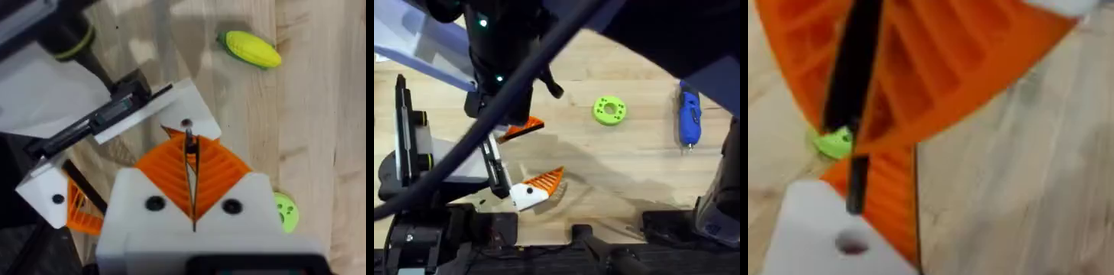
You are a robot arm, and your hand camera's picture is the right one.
Query: What's the camera depth reading for the point at (755,169)? Round it.
Result: ~40 centimetres
Query: What's the camera depth reading for the point at (987,254)? Round it.
Result: ~36 centimetres
Query: What's the camera depth reading for the point at (855,228)? Round it.
Result: ~12 centimetres
Query: What's the camera depth reading for the point at (956,129)? Round it.
Result: ~47 centimetres
Query: What's the camera depth reading for the point at (1065,140)? Round it.
Result: ~48 centimetres
Query: What's the camera depth reading for the point at (1032,274)? Round it.
Result: ~35 centimetres
Query: depth from camera for the point at (916,86)
Round it.
Result: ~12 centimetres
